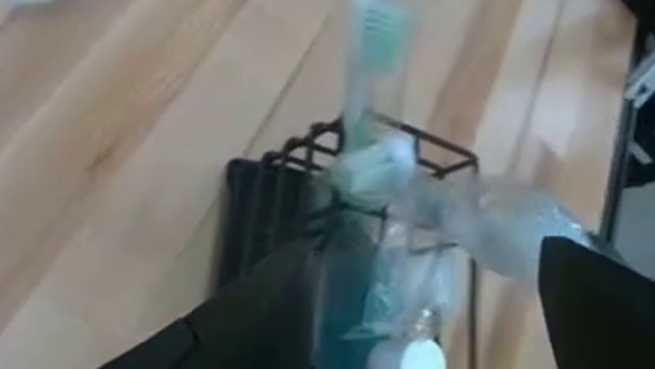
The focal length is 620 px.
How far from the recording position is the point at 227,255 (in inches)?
11.86

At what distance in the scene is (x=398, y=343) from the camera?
233 millimetres

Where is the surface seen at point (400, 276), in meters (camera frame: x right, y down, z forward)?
(0.029, 0.036, 0.244)

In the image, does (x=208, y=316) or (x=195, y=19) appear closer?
(x=208, y=316)

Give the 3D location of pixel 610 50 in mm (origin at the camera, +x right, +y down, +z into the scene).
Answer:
(267, -126, 554)

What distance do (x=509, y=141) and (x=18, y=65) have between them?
316 mm

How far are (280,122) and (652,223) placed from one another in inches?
79.93

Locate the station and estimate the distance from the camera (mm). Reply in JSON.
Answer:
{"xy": [372, 309], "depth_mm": 239}

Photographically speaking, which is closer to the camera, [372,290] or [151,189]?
[372,290]

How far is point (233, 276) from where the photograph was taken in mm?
298

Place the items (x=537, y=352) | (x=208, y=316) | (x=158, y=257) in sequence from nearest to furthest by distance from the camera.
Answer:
(x=208, y=316)
(x=158, y=257)
(x=537, y=352)

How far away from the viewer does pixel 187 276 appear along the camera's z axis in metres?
0.29

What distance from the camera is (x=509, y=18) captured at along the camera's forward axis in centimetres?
47.8

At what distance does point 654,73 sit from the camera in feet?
1.79

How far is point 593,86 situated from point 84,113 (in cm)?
42.0

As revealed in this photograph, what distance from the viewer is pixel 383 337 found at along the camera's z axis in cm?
23.6

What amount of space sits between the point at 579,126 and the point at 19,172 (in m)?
0.41

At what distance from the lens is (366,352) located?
237 millimetres
